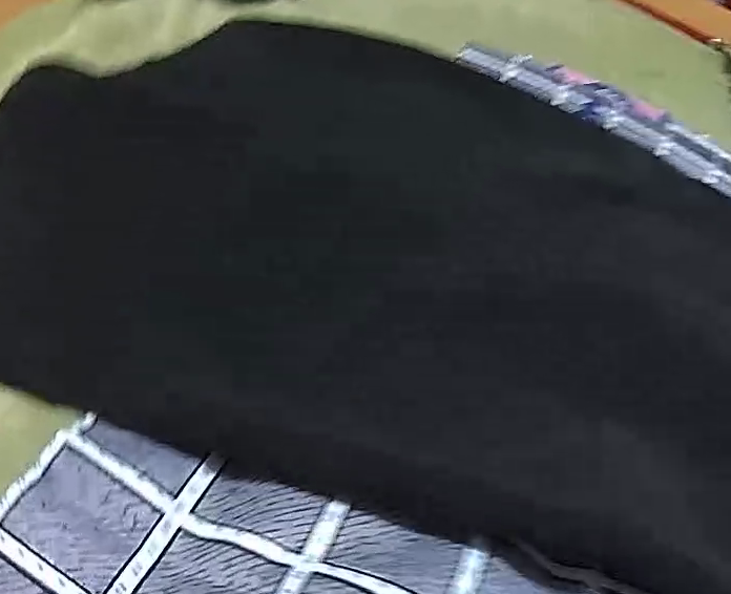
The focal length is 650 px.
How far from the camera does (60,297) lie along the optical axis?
0.687ft

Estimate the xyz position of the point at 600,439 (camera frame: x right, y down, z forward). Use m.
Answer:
(0.081, 0.047, 0.208)

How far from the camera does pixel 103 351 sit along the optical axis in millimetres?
197

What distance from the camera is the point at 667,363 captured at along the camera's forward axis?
24.3 cm

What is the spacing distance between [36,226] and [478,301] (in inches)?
6.83

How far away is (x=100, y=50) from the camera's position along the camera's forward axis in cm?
42.7

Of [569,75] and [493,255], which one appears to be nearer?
[493,255]

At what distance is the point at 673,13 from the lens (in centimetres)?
92.7

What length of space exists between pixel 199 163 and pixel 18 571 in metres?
0.180

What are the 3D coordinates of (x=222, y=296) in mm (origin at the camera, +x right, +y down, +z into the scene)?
(-49, -2, 221)

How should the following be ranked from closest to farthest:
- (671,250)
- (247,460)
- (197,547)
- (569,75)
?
(197,547) < (247,460) < (671,250) < (569,75)

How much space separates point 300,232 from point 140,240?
0.200 feet

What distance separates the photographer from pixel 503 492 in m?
0.183

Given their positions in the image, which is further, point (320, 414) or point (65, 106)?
point (65, 106)

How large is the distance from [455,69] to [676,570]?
0.364 m

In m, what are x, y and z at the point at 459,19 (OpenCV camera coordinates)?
(0.092, -0.314, 0.665)

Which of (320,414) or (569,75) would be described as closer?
(320,414)

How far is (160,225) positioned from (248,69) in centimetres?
19.7

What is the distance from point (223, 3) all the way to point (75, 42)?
0.155 m

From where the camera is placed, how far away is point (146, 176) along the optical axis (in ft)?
0.846

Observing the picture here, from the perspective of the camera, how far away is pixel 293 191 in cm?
26.5

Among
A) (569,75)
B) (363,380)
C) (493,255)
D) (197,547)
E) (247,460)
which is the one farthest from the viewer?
(569,75)

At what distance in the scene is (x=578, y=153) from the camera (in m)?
0.395
